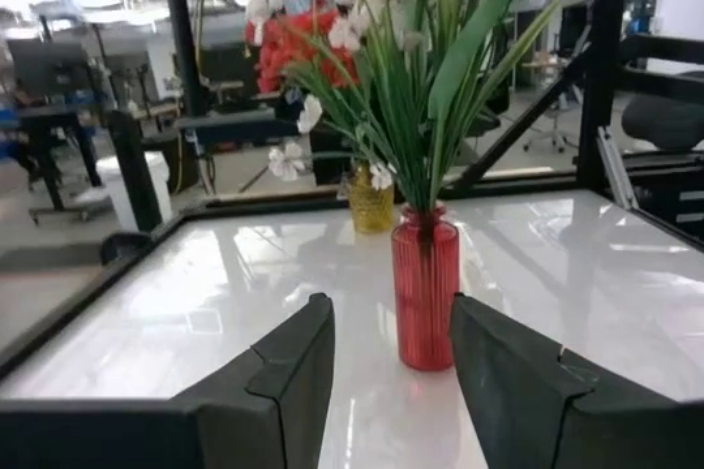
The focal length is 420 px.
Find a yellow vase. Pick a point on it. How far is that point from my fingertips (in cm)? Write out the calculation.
Where the fingertips would meet: at (394, 312), depth ≈ 11.0 cm
Yellow vase: at (370, 201), depth ≈ 61.8 cm
Forward = object depth - fingertip depth = 61.8 - 11.0 = 50.8 cm
Right of the fingertips ≈ 1.2 cm
Down from the fingertips ≈ -7.3 cm
Distance = sqrt(forward^2 + right^2 + down^2) = sqrt(50.8^2 + 1.2^2 + (-7.3)^2) = 51.3 cm
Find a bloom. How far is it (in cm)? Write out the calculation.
Location: (287, 164)
Edge pixels: (286, 142), (286, 180)
Size in pixels = 180 - 142 = 38 px
Physical size ≈ 3.4 cm
Distance = focal length * physical size / size in pixels = 420 * 3.4 / 38 = 37.6 cm
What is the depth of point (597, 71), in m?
0.660
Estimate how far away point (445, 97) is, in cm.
25.7
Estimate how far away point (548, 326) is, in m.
0.383
